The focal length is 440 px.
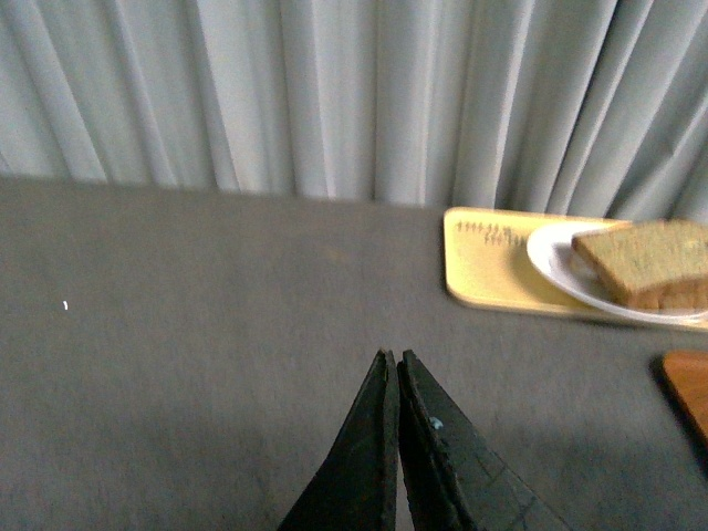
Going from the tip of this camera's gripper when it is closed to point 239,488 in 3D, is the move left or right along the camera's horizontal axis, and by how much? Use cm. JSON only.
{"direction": "left", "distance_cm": 9.0}

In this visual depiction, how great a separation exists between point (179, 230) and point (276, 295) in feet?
0.759

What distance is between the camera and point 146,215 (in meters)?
0.687

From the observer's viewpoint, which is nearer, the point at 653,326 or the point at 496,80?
the point at 653,326

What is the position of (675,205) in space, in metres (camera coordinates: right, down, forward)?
(0.493, -0.102, 0.670)

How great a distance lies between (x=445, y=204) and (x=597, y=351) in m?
0.366

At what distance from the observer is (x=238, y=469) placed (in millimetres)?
323

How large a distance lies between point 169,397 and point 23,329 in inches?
8.07

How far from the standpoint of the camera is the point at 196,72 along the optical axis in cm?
63.0

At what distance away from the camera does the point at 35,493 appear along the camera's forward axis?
306 millimetres

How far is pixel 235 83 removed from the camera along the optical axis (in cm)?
62.7

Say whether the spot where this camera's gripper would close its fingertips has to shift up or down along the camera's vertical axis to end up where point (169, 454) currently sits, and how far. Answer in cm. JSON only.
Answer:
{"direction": "down", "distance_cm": 11.7}

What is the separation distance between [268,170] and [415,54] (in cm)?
29.6

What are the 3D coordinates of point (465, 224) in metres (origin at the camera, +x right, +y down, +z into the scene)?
(0.169, -0.073, 0.670)

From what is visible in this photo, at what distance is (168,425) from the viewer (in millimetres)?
356

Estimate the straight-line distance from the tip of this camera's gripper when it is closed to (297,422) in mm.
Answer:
282

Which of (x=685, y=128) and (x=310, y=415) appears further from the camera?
(x=685, y=128)

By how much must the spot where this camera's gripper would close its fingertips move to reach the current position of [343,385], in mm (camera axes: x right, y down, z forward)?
(-18, 79, 291)

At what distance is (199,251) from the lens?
1.940 ft

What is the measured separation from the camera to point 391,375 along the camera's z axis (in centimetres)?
8.8

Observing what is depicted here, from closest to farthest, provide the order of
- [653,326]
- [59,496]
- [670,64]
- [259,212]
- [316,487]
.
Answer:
[316,487], [59,496], [653,326], [670,64], [259,212]

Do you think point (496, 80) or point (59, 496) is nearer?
point (59, 496)

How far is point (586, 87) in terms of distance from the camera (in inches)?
22.00

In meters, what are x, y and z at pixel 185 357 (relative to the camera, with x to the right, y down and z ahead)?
(-0.161, 0.082, 0.422)

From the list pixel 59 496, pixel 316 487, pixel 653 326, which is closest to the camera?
pixel 316 487

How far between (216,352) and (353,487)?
1.291 feet

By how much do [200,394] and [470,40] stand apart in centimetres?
53.8
